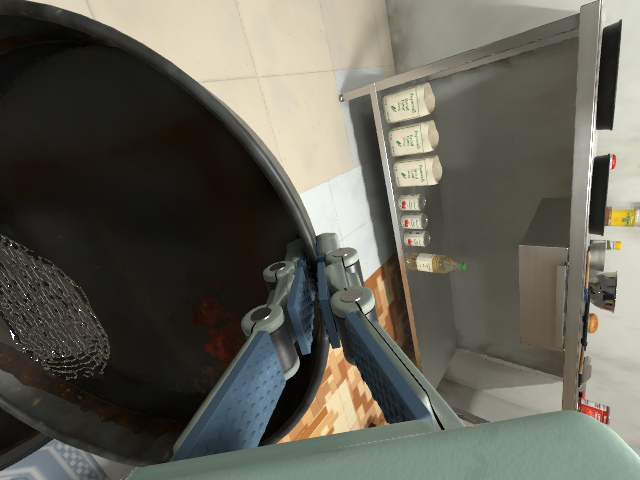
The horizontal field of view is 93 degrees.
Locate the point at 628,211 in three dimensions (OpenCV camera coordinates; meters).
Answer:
(1.283, -0.119, 1.261)

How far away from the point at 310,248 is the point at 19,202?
218 mm

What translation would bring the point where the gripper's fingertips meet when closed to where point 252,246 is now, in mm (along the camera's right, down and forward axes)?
(-42, -11, 27)

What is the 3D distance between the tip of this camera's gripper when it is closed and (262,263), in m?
0.048

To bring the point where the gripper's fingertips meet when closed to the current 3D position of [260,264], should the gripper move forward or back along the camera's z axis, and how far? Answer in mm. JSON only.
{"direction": "forward", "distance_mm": 32}

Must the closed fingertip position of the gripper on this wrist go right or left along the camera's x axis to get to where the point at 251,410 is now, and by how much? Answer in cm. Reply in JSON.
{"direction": "left", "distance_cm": 1.8}

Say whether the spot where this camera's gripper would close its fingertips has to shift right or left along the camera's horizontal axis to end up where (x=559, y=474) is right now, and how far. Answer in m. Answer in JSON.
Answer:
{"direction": "right", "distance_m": 0.029}

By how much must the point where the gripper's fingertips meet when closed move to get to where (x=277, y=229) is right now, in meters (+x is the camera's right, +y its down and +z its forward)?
(-0.024, -0.022, 0.020)

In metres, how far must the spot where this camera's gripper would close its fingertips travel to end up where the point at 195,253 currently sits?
0.091

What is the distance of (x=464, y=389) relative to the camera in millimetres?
2404

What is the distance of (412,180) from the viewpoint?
136.9 cm

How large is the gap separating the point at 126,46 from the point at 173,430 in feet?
0.973

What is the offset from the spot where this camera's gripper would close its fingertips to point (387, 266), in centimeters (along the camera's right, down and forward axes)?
(41.0, 14.5, 166.2)

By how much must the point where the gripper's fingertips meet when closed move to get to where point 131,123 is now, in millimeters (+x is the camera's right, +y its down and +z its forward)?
(-109, -84, 9)

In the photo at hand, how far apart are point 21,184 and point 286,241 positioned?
18.7 centimetres

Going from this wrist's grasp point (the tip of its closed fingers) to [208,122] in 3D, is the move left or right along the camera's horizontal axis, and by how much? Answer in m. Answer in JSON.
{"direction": "left", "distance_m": 0.061}

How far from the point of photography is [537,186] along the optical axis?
155.7 cm

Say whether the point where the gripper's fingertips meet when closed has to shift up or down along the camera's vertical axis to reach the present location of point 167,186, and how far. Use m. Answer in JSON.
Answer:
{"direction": "up", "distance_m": 0.049}

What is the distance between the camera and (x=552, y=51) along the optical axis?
131.4 centimetres

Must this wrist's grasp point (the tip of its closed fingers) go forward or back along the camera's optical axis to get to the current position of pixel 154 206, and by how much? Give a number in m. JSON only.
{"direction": "forward", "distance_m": 0.028}
